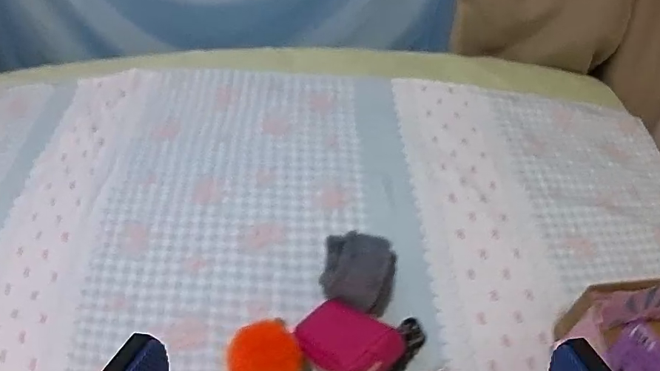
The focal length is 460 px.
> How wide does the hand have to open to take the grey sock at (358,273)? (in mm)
approx. 69 mm
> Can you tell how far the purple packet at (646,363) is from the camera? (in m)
approx. 0.424 m
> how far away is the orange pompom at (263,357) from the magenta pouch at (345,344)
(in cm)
approx. 7.8 cm
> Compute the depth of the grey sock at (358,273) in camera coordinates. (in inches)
approx. 17.5 in
